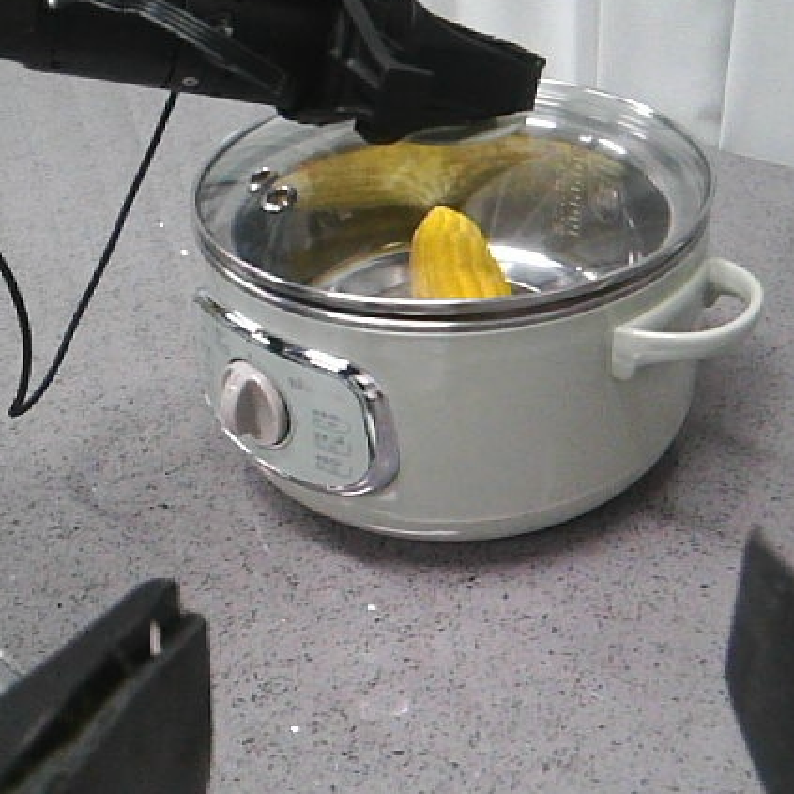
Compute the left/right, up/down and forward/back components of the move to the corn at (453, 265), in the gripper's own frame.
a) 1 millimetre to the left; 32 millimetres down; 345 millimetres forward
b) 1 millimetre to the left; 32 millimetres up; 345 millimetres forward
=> a)
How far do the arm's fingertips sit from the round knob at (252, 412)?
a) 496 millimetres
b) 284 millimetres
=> b)
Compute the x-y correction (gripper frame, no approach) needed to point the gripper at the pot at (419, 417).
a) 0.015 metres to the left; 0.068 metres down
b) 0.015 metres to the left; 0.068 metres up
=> a)
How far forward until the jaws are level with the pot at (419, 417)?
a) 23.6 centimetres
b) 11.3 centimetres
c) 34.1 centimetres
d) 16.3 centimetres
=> a)
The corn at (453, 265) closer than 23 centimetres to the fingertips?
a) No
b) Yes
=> a)
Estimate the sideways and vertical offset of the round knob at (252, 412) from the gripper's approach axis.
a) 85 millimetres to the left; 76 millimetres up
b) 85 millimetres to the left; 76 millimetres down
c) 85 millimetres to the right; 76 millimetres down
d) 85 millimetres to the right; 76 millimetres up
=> b)
